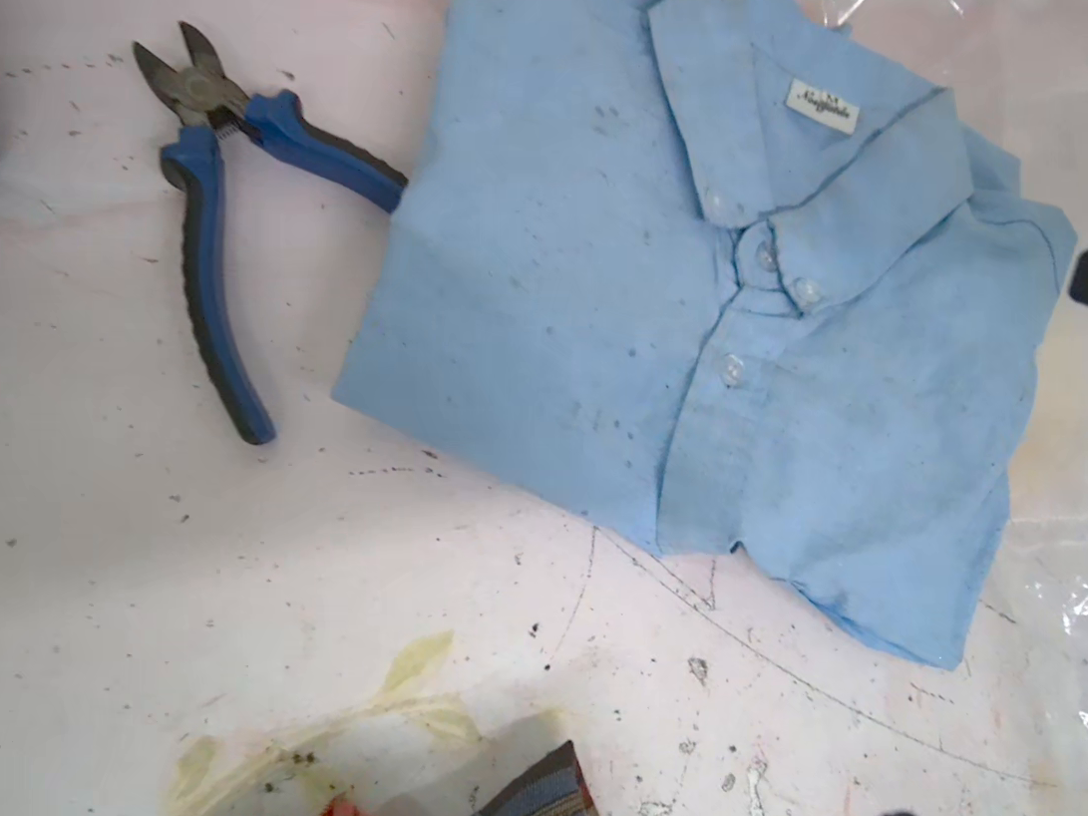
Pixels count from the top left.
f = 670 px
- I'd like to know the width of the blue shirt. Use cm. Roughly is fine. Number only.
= 25
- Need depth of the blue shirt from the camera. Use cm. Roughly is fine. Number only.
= 27
